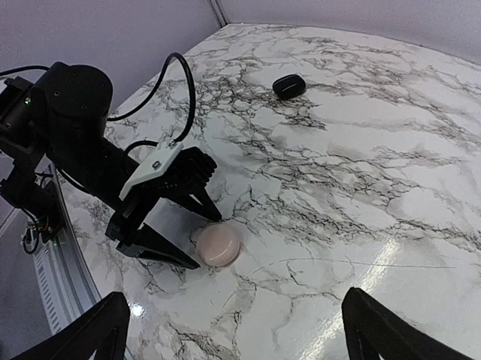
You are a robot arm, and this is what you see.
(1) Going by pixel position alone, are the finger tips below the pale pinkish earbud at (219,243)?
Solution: yes
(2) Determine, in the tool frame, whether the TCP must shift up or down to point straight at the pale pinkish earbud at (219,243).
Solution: down
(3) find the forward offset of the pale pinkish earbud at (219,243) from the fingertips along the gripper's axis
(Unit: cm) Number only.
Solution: 15.6
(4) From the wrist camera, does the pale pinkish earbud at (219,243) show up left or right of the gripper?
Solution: left
